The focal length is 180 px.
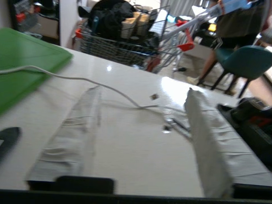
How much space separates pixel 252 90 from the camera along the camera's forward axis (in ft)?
8.842

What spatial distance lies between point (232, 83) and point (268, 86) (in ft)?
4.056

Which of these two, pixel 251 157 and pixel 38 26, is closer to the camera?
pixel 251 157

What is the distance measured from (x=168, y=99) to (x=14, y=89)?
46.7 centimetres

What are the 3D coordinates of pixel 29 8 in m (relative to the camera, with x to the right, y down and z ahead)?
(-0.707, -0.625, 1.175)

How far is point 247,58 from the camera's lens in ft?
5.192

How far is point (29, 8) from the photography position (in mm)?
1166

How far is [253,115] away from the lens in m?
0.576

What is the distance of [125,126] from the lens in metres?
0.496

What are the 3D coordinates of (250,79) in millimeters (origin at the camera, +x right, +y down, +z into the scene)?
(1061, -210, 1758)

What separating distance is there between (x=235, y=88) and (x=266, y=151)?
6.895ft

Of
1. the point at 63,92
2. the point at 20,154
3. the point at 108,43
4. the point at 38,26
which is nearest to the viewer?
the point at 20,154

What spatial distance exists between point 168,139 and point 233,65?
4.767 ft

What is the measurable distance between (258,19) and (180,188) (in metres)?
1.901

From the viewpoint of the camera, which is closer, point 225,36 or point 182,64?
point 225,36

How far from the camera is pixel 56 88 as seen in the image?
1.732 feet

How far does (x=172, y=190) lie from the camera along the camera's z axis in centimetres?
40.4

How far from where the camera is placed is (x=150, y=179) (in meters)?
0.407

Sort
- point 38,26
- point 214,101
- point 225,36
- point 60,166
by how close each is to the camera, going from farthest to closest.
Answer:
point 225,36
point 38,26
point 214,101
point 60,166

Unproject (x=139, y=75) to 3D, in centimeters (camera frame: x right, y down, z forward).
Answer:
(1.4, -10.1, 70.0)

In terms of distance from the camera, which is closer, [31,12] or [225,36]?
[31,12]

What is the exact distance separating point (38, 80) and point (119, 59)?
28.11 inches

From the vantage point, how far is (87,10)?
1.185m
